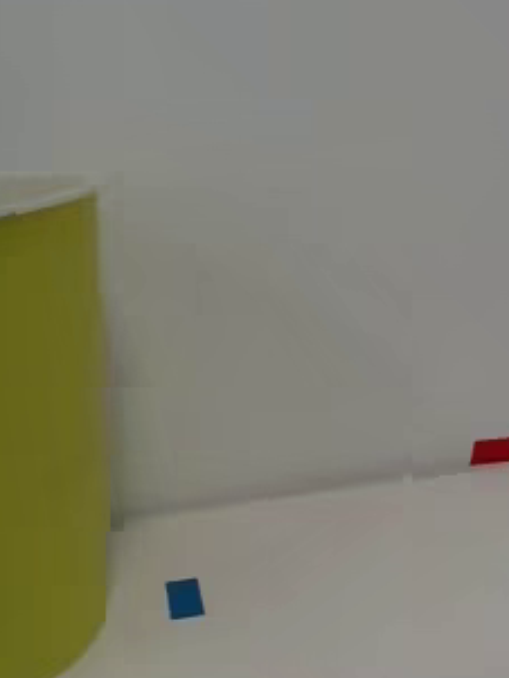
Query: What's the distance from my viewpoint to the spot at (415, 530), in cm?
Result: ~53.9 centimeters
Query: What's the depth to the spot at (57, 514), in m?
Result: ~0.403 meters
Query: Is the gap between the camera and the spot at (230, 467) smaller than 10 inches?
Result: no
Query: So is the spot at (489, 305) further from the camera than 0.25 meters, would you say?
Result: yes
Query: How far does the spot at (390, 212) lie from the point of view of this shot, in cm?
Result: ~54.6 centimeters
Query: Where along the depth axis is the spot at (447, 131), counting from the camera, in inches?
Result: ~21.1 inches
